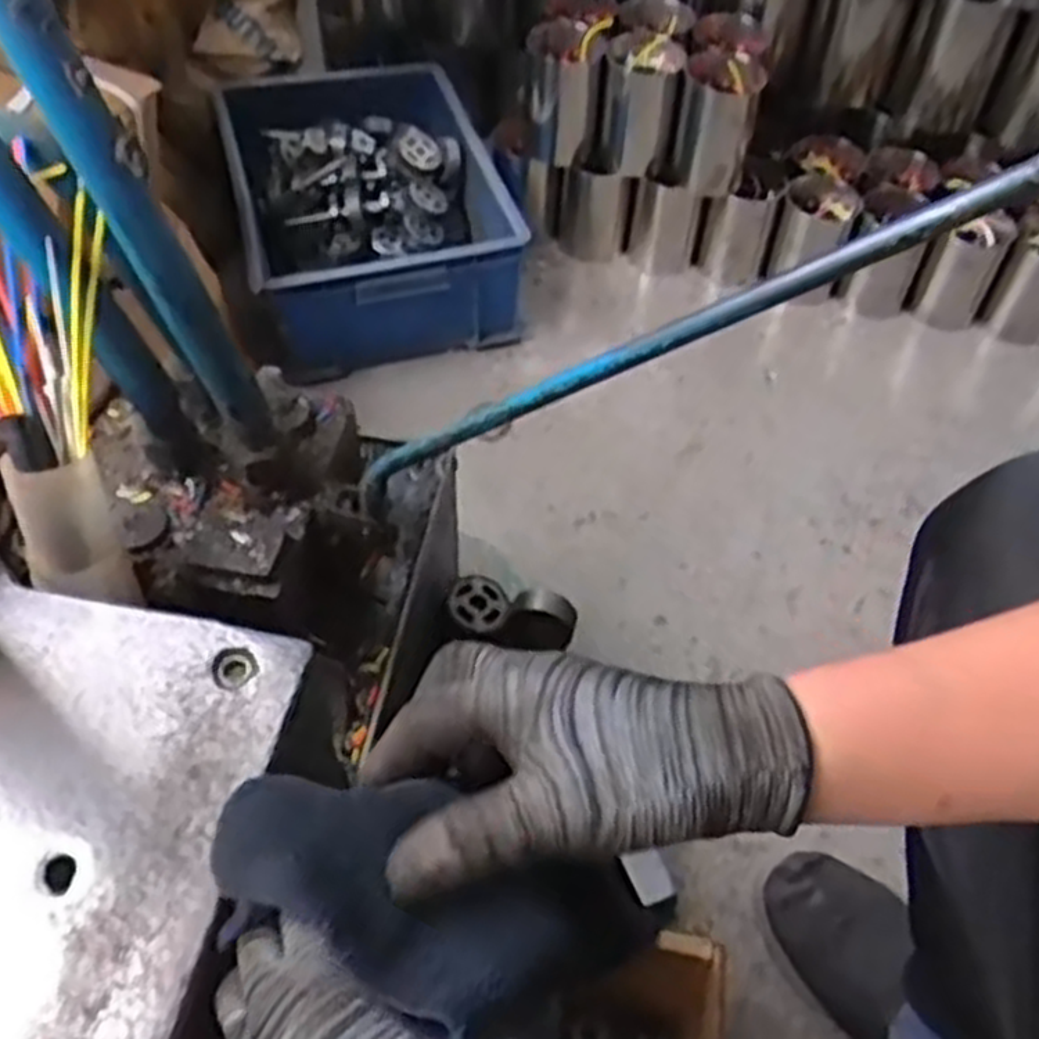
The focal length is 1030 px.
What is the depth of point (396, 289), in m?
1.183
